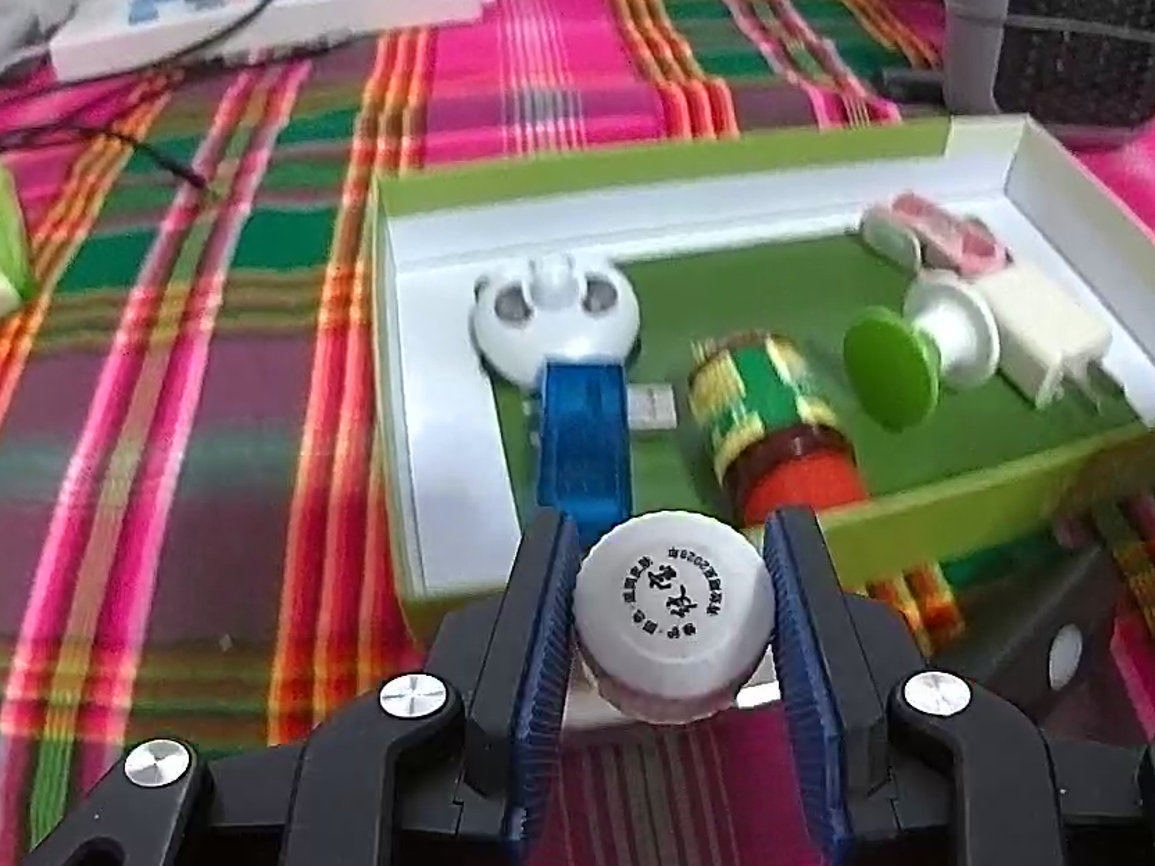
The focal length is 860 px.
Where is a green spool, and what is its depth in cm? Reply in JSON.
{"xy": [908, 357], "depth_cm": 21.2}
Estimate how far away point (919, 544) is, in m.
0.18
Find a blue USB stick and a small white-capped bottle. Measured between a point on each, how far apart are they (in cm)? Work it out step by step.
Blue USB stick: pixel (586, 451), depth ≈ 19.9 cm
Small white-capped bottle: pixel (672, 605), depth ≈ 10.3 cm
Difference in the image plane ≈ 1.9 cm
Depth difference = 19.9 - 10.3 = 9.6 cm
Straight-line distance = √(difference in the image plane² + depth difference²) = √(1.9² + 9.6²) = 9.8 cm
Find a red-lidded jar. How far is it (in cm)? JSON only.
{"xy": [778, 429], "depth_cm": 18.6}
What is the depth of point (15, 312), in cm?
24.3
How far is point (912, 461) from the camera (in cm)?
22.0
